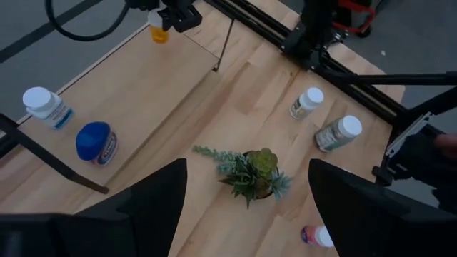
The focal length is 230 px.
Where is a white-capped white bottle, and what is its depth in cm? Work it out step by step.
Pixel: (45, 104)
Opposite edges: (38, 118), (55, 93)
Size in pixels = sqrt((55 - 38)^2 + (118 - 93)^2) = 30 px
Physical size ≈ 5.0 cm
Distance = focal length * physical size / size in pixels = 230 * 5.0 / 30 = 38.3 cm
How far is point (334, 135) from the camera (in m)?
0.549
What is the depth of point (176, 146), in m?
0.531
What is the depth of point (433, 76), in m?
0.551
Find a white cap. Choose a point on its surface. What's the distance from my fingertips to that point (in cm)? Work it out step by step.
Where the fingertips would meet: pixel (251, 171), depth ≈ 11.0 cm
White cap: pixel (350, 125), depth ≈ 52.4 cm
Forward = object depth - fingertip depth = 52.4 - 11.0 = 41.4 cm
Right of the fingertips ≈ 26.4 cm
Down from the fingertips ≈ -3.1 cm
Total distance = sqrt(forward^2 + right^2 + down^2) = sqrt(41.4^2 + 26.4^2 + (-3.1)^2) = 49.2 cm
